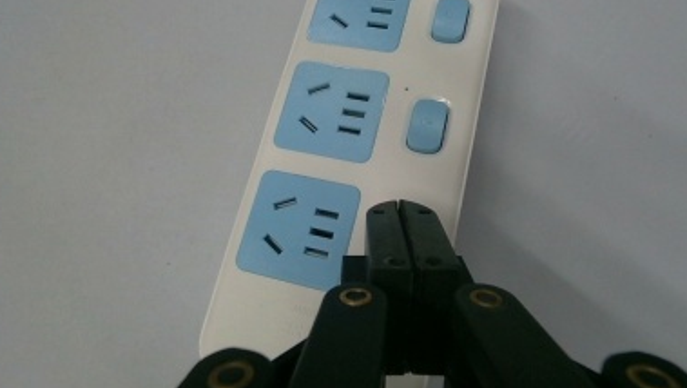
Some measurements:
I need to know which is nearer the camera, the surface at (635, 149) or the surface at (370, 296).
surface at (370, 296)
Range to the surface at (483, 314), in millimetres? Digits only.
64
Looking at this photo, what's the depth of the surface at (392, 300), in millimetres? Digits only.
75
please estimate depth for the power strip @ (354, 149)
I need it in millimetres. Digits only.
129
